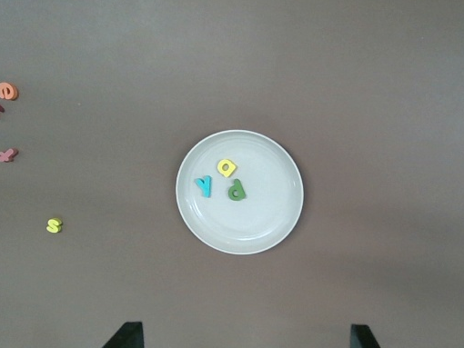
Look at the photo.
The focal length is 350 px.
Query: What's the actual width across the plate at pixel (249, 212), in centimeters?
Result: 19.9cm.
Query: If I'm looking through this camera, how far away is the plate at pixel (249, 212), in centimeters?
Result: 57.2cm.
